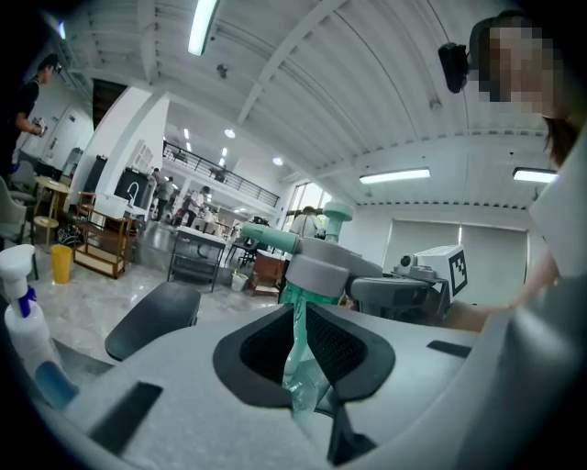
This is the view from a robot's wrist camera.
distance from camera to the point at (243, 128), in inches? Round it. roughly 78 in
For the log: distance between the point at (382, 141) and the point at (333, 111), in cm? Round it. roughly 87 cm
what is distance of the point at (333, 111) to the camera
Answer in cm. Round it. roughly 149 cm
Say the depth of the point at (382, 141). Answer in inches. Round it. roughly 66 in
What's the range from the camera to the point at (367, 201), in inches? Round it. roughly 148 in
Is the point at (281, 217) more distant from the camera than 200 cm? yes
